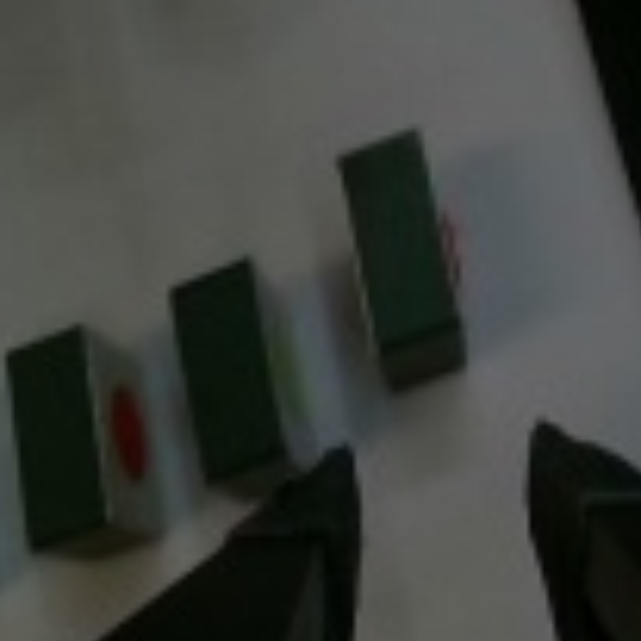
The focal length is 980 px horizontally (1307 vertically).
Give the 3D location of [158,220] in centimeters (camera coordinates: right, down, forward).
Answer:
(-4.3, -2.0, 27.0)

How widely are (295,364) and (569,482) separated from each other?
0.132 metres

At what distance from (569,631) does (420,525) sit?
0.371ft

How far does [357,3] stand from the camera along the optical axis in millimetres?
272

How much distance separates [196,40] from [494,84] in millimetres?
84

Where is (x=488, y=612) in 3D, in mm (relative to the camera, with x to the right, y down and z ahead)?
(41, 54, 234)

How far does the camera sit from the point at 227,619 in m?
0.095

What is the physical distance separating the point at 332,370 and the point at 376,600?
46mm

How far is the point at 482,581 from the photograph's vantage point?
0.773 ft

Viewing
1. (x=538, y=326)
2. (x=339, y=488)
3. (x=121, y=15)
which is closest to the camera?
(x=339, y=488)

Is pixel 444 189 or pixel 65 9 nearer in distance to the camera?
pixel 444 189

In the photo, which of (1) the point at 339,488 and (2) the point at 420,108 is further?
(2) the point at 420,108

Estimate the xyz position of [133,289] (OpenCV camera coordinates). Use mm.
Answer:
(-50, -6, 267)

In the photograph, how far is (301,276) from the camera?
10.20 inches

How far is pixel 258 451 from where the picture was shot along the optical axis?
8.48 inches

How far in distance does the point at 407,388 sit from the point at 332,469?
0.117m

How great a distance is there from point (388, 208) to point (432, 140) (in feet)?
0.150

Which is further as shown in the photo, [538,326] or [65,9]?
[65,9]

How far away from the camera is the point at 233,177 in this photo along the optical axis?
0.268 meters

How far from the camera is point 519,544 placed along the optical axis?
0.773 ft

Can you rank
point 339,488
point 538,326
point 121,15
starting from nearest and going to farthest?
point 339,488
point 538,326
point 121,15

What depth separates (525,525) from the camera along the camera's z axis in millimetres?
236

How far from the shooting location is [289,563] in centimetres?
10.5
